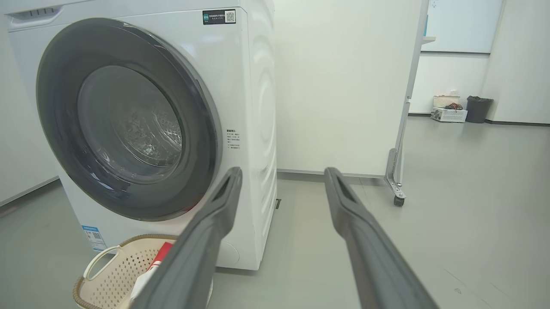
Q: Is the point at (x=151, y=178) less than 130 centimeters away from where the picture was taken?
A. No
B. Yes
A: B. Yes
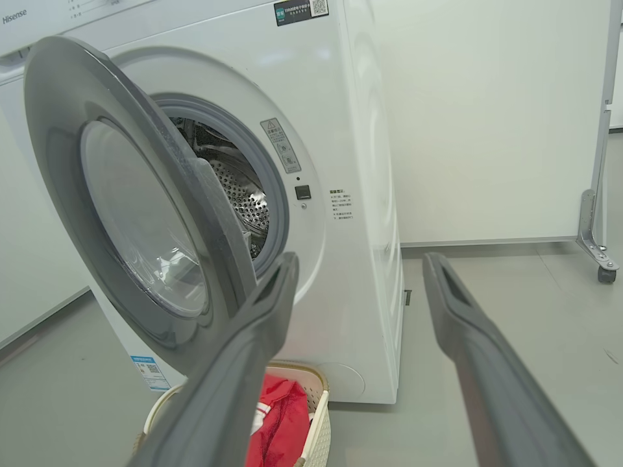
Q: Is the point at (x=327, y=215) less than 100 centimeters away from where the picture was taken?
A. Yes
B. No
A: A. Yes
